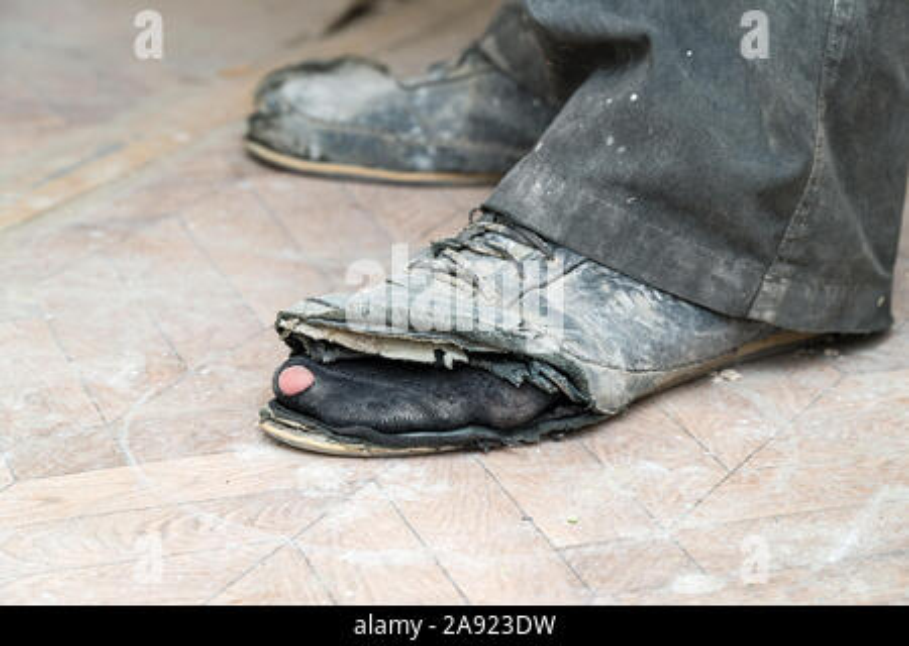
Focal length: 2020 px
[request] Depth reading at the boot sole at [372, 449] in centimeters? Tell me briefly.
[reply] It's roughly 90.4 cm from the lens.
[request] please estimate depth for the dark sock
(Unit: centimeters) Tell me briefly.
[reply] Roughly 90.7 cm from the viewpoint.
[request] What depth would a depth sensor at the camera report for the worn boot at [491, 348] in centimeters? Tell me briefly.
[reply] About 91.0 cm.
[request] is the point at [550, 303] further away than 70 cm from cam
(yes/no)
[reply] Yes.
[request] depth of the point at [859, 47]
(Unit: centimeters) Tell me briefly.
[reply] The point at [859, 47] sits about 93.1 cm away.
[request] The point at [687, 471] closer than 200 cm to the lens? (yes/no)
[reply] Yes.
